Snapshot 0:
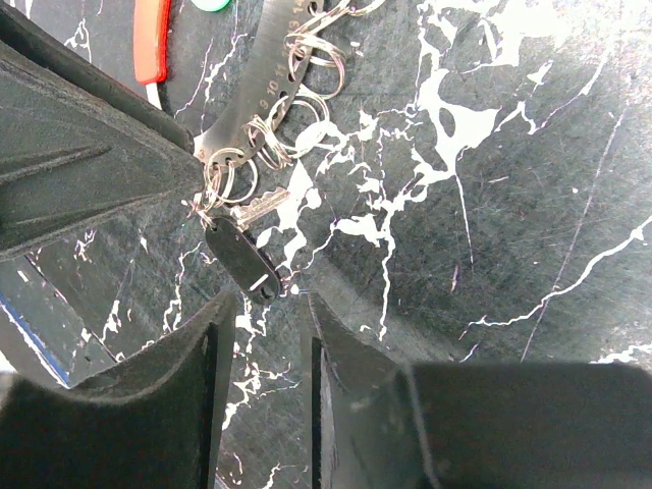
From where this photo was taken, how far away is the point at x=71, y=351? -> 31.3 cm or so.
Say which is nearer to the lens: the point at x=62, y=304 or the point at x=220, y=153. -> That would be the point at x=220, y=153.
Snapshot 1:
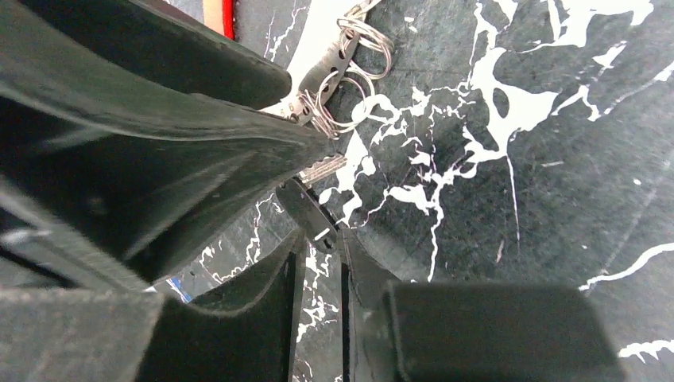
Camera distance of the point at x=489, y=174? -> Roughly 12.2 cm.
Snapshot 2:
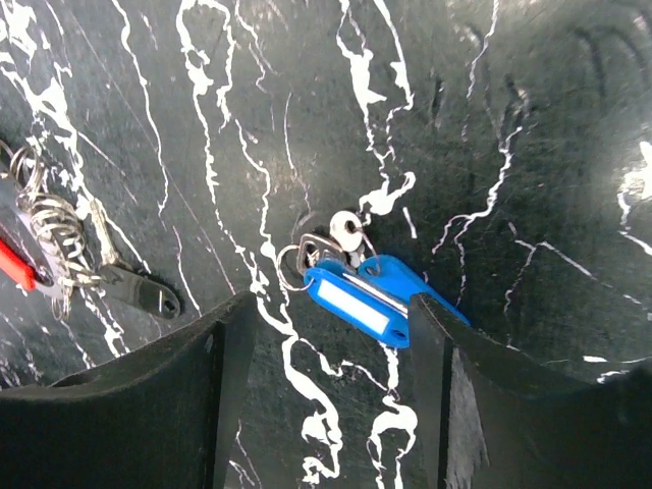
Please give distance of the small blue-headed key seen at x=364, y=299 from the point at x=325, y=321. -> I'd say 3.0 cm.
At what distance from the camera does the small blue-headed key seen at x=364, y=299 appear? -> Close to 16.2 cm.
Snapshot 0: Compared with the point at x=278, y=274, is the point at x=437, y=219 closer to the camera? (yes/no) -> yes
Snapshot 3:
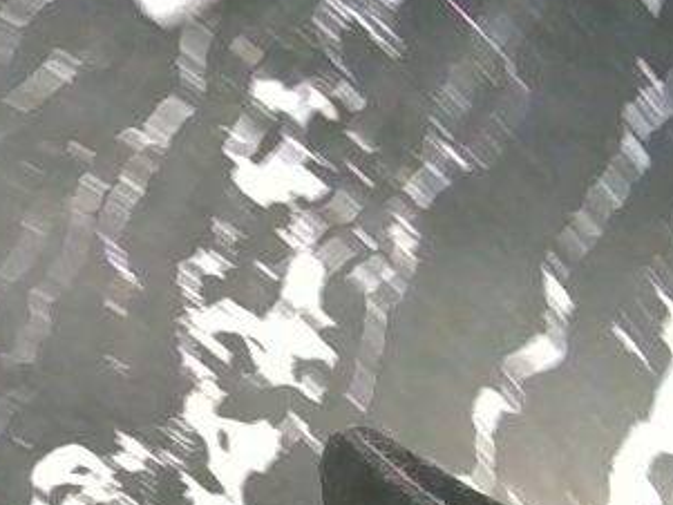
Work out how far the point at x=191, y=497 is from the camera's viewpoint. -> Depth: 27.2 cm.
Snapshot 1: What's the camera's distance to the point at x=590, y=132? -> Roughly 10.1 cm from the viewpoint.
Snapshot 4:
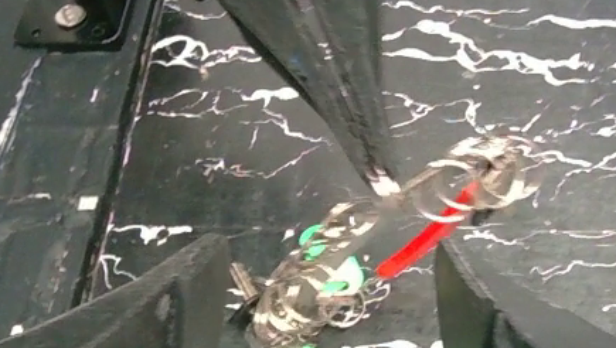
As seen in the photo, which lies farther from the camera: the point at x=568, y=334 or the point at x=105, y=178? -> The point at x=105, y=178 is further.
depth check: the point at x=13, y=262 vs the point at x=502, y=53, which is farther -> the point at x=502, y=53
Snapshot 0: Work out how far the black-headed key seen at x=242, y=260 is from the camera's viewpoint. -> That's 20.4 cm.
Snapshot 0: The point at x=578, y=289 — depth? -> I'd say 14.7 cm.
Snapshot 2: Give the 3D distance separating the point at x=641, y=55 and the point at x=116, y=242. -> It comes to 22.8 cm.
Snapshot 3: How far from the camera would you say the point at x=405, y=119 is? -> It's about 30.5 cm away.
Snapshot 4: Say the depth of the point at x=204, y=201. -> Its depth is about 34.3 cm.
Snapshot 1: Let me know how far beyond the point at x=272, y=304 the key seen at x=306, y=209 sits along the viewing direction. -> Looks like 9.8 cm.
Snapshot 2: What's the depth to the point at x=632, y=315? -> Around 12.5 cm.
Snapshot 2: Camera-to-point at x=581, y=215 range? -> About 12.2 cm.
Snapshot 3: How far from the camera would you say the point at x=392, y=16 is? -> It's about 31.8 cm away.
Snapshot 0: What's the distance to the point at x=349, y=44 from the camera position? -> It's roughly 15.9 cm from the lens.
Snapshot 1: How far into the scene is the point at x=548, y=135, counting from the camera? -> Its depth is about 10.7 cm.
